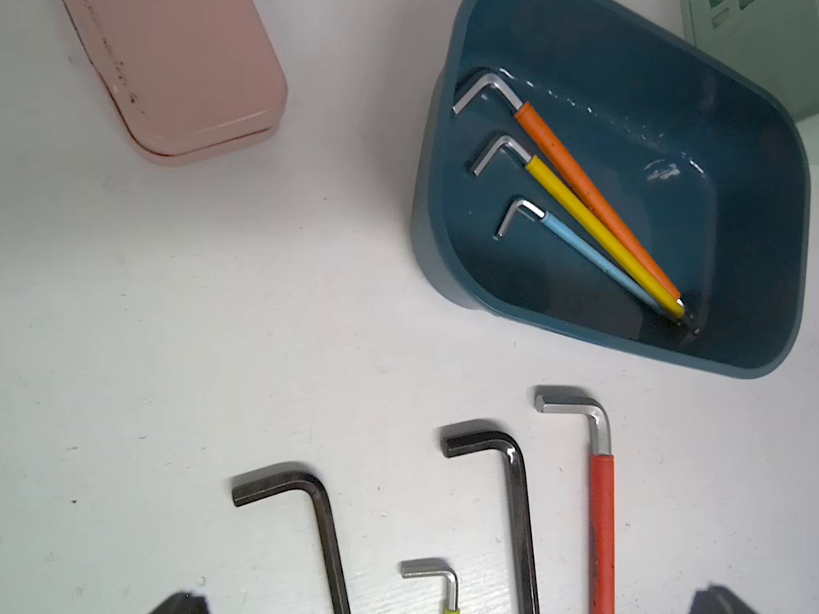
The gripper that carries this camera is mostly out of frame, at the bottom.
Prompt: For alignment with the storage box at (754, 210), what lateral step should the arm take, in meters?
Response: 0.203 m right

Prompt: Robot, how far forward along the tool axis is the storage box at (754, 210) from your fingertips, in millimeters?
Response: 274 mm

